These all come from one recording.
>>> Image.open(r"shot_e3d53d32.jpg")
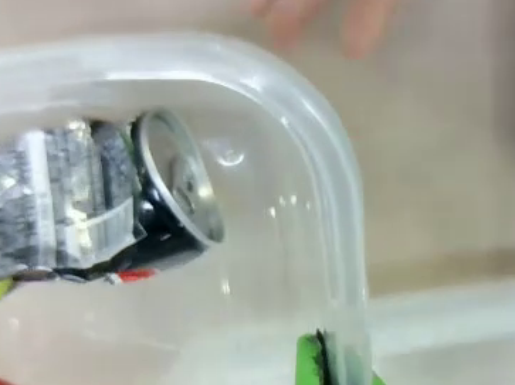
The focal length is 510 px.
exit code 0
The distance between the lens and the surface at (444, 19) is 12.2 inches.
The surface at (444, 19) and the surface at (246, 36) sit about 5.1 inches from each other.
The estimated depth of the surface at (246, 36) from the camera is 12.6 inches.
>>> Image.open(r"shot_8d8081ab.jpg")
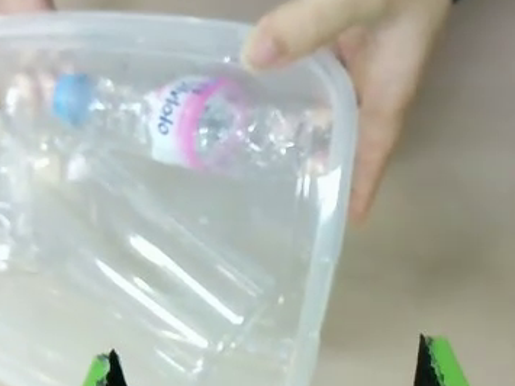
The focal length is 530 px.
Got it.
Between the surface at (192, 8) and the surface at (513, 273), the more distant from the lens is the surface at (192, 8).
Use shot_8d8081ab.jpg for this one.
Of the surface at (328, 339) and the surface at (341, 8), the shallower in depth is the surface at (341, 8).
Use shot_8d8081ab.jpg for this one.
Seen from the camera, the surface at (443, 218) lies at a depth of 15.0 inches.
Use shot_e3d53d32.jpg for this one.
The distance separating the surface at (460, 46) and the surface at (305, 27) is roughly 4.0 inches.
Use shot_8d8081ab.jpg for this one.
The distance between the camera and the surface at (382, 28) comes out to 8.5 inches.
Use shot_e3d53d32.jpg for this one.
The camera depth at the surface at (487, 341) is 13.9 inches.
